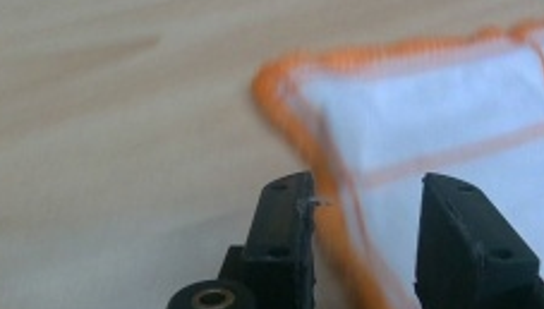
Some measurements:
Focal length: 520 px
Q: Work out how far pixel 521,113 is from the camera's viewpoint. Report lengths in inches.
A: approx. 6.3 inches
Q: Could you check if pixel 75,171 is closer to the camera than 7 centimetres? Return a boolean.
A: false
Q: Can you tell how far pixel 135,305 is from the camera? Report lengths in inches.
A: approx. 5.1 inches
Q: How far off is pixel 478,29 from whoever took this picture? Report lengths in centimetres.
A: approx. 17.8 centimetres
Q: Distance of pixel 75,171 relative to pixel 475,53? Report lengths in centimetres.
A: approx. 13.1 centimetres
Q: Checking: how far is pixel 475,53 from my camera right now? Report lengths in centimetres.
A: approx. 17.2 centimetres
